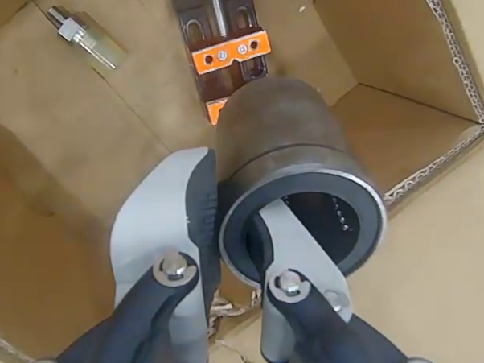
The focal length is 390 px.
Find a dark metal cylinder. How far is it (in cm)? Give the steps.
Location: (280, 146)
Endpoints: (219, 181), (367, 176)
Span in pixels = √((367 − 219)² + (181 − 176)²) = 148 px
True span ≈ 4.8 cm
Depth = focal length × true span / span in pixels = 390 × 4.8 / 148 = 12.6 cm
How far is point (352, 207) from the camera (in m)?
0.12
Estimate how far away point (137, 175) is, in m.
0.35
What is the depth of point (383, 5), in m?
0.23
